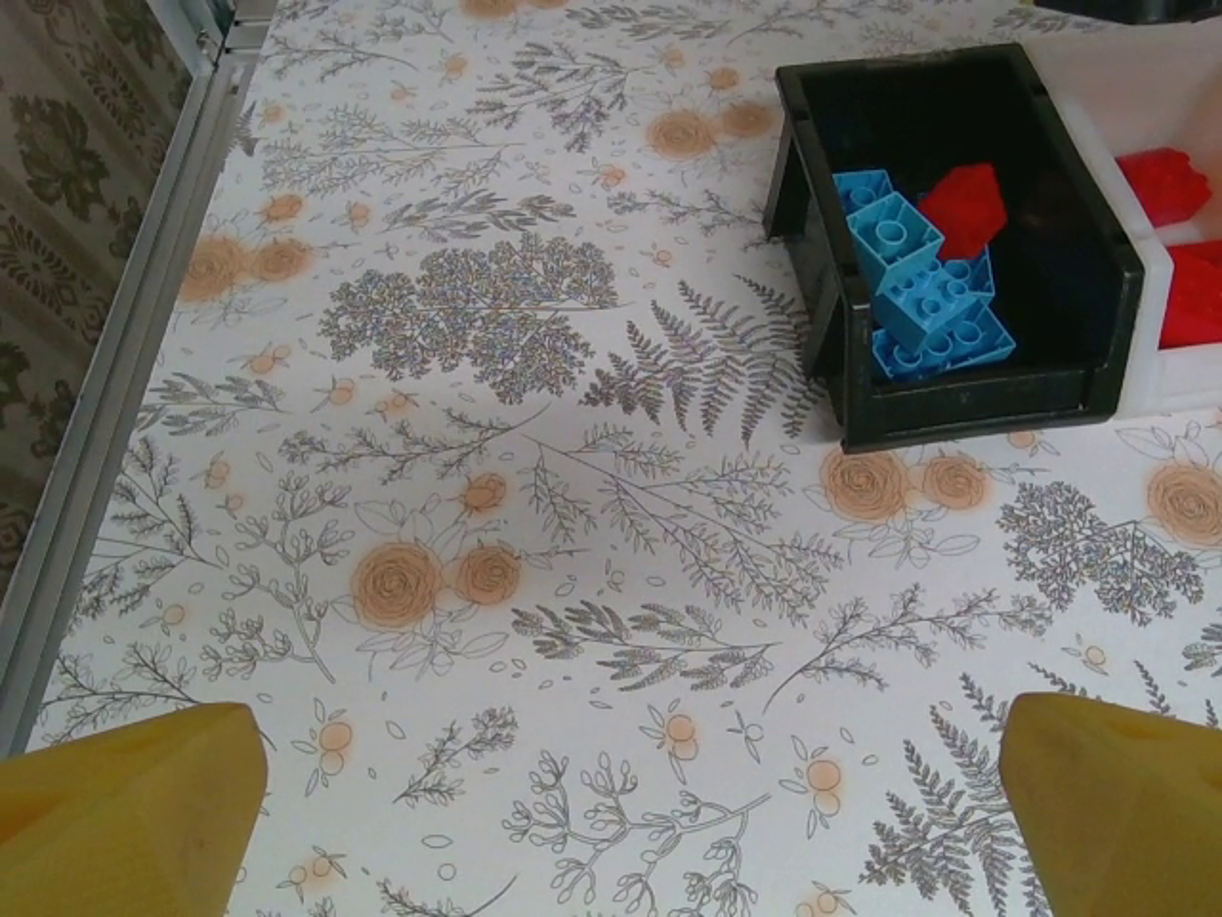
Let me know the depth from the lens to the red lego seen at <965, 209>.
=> around 34.8 cm
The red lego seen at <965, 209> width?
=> around 3.1 cm
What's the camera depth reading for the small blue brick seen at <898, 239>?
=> around 34.6 cm
